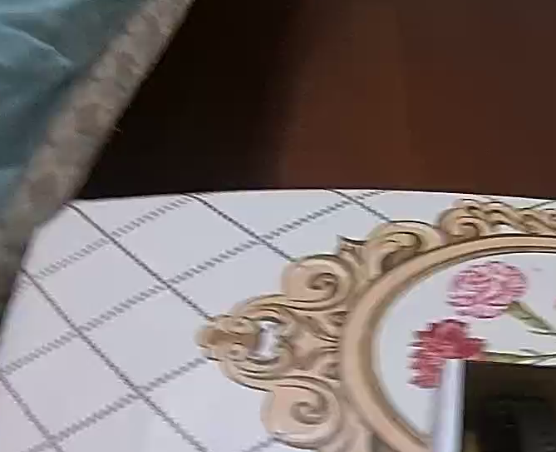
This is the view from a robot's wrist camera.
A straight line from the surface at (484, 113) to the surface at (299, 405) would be 37.8 in long.
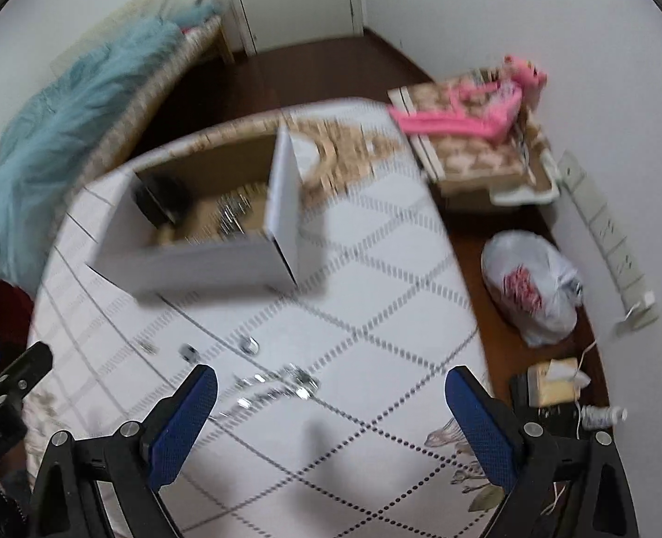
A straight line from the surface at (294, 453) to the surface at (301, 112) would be 15.4 in long.
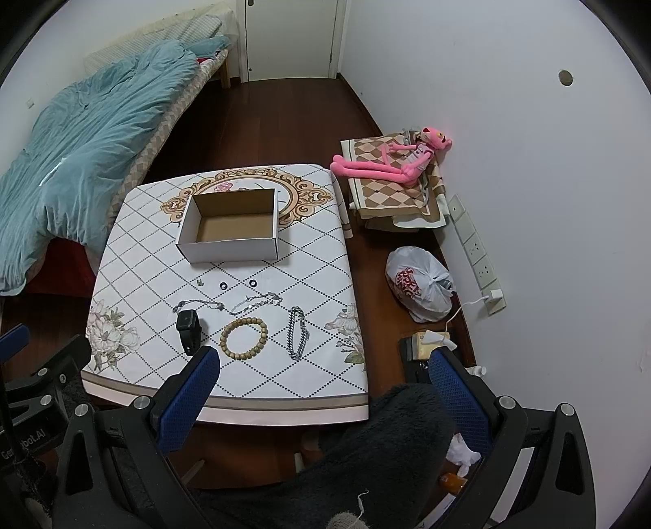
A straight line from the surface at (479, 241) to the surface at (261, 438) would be 37.4 in long.
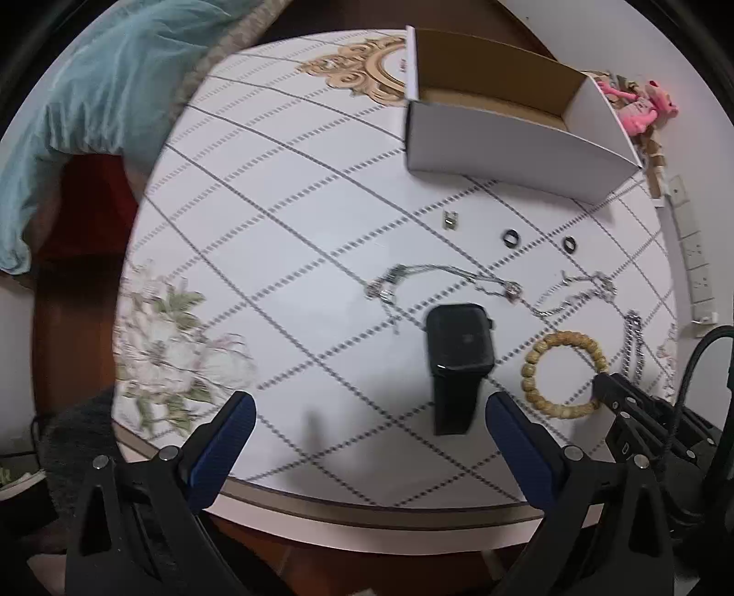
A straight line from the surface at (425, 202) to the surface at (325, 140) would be 3.9 in long.
